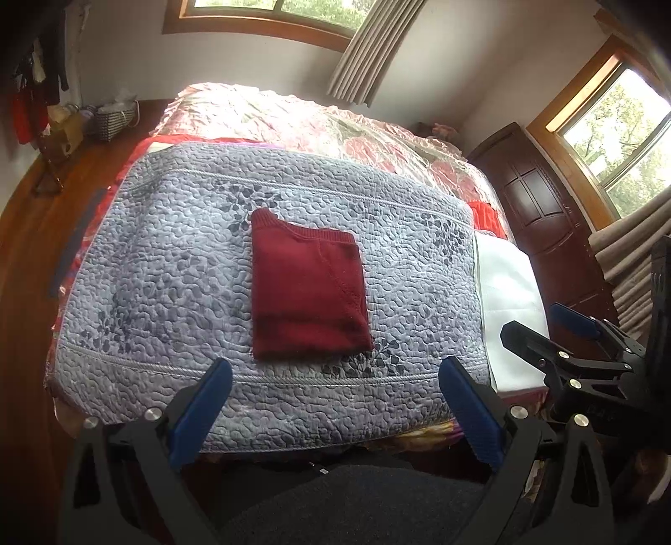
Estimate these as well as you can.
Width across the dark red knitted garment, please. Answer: To fit around the dark red knitted garment, the fingers should spread 24.4 cm.
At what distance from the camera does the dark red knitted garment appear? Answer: In camera coordinates, the dark red knitted garment has a depth of 52.0 cm.
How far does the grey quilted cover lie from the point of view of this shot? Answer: The distance between the lens and the grey quilted cover is 41.8 cm.
